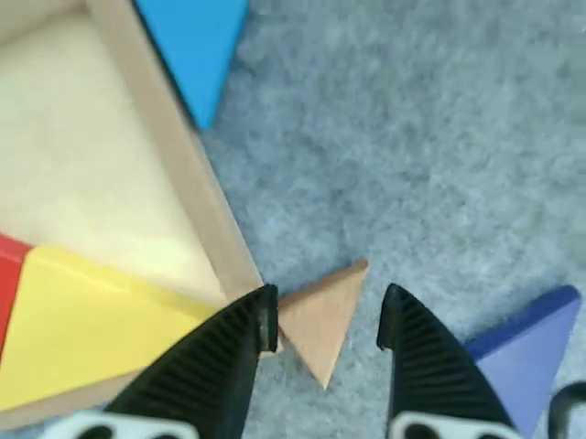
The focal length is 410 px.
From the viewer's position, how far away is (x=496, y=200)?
0.414 feet

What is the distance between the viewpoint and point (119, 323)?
13.2 cm

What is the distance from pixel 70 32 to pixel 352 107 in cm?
7.9

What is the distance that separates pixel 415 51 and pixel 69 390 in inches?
6.12

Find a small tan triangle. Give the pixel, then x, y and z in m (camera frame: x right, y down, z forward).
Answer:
[316, 332], at (0.004, 0.036, 0.133)

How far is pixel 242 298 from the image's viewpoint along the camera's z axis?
4.51 inches

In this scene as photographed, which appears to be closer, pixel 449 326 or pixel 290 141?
pixel 290 141

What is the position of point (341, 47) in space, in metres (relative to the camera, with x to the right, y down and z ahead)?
(0.010, -0.047, 0.112)

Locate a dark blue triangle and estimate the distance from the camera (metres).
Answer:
[522, 351], 0.140 metres

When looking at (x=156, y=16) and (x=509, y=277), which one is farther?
(x=509, y=277)

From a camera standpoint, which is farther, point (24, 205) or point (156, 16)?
point (24, 205)

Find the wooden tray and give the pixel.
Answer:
(175, 175)

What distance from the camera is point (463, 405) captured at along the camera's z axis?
82mm

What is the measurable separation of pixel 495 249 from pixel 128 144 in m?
0.117

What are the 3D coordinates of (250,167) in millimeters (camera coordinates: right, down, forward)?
(-16, -16, 123)

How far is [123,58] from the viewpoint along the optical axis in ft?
0.357

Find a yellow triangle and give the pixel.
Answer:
(92, 320)

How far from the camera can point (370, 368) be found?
0.148 metres

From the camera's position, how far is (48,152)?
0.122 meters

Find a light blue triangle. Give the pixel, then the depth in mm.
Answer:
(197,47), 104 mm

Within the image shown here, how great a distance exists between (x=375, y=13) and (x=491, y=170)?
0.056 m

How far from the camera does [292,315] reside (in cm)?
12.9
